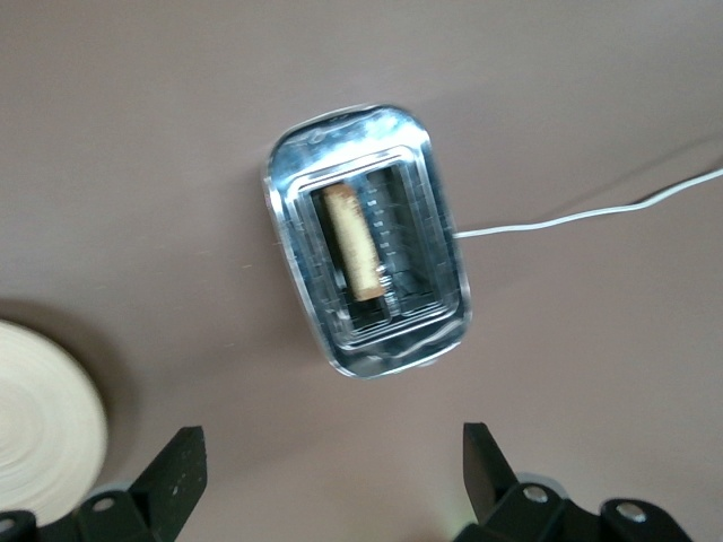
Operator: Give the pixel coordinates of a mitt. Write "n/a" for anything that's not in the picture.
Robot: n/a
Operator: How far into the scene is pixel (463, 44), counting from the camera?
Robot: 54.9 cm
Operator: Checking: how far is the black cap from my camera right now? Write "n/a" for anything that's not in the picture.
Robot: n/a
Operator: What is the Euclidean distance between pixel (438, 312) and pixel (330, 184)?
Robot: 16.0 cm
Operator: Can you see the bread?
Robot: Yes
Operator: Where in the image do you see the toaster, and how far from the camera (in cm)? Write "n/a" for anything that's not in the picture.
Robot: (366, 344), 41.9 cm
